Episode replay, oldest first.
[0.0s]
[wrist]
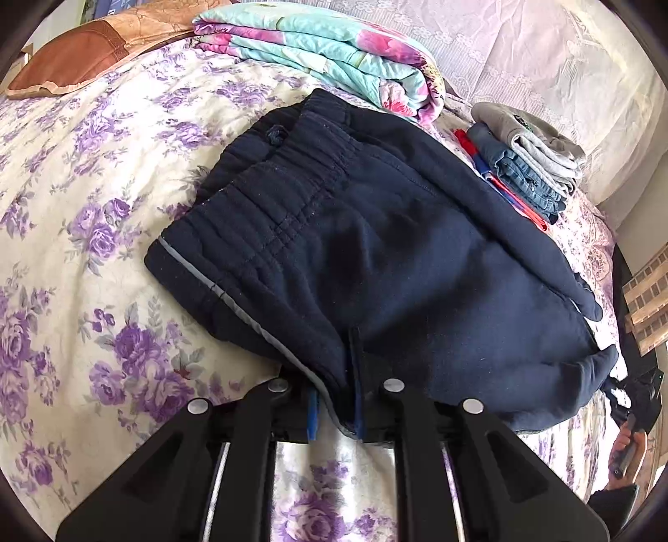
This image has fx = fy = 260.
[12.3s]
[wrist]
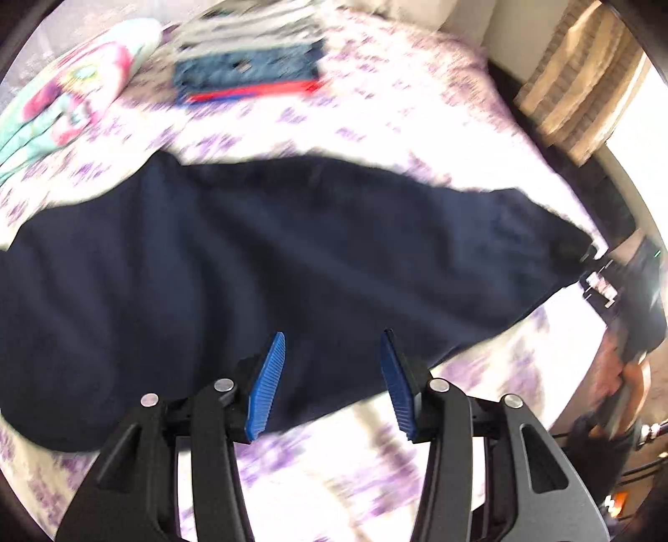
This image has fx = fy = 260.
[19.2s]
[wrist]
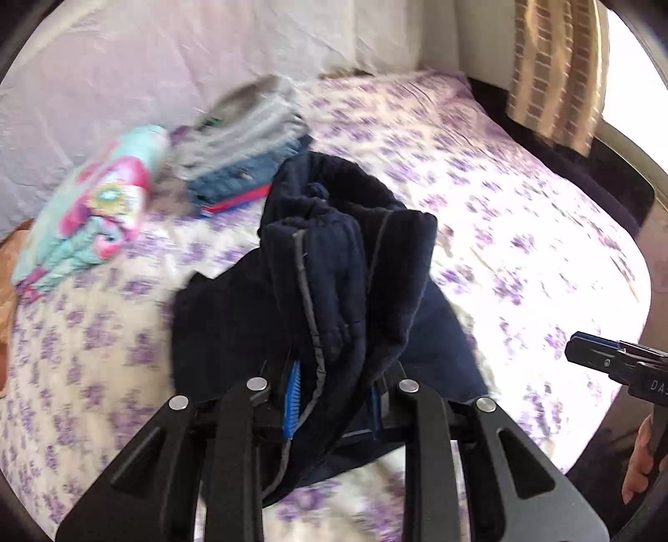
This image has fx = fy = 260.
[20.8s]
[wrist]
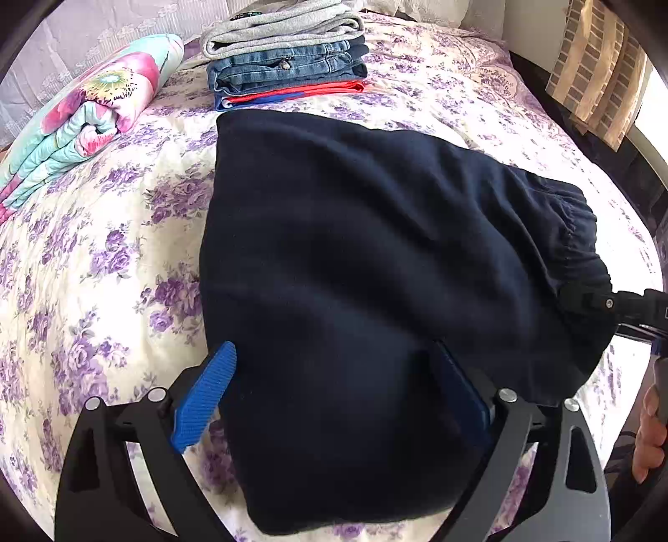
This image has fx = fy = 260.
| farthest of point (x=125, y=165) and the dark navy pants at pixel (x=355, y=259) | Point (x=125, y=165). |
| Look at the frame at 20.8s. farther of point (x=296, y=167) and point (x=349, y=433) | Point (x=296, y=167). |
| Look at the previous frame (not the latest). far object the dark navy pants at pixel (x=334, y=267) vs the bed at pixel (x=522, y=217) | The bed. |
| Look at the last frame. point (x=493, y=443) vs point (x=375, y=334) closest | Point (x=493, y=443). |
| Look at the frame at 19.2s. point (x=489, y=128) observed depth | 58.3 centimetres. |
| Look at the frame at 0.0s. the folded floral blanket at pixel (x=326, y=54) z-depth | 27.0 centimetres. |
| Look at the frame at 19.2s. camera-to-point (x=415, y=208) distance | 37.3 centimetres. |
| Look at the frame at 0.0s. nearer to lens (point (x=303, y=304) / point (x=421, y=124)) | Point (x=303, y=304). |
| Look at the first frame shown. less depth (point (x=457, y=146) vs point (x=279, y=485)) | Point (x=279, y=485). |
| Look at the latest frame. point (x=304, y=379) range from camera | 9.7 centimetres. |
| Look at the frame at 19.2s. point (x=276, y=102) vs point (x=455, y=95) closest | Point (x=276, y=102). |
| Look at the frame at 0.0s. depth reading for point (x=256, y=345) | 9.0 centimetres. |
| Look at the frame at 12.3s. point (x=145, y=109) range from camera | 24.4 centimetres. |
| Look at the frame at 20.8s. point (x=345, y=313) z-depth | 10.9 centimetres. |
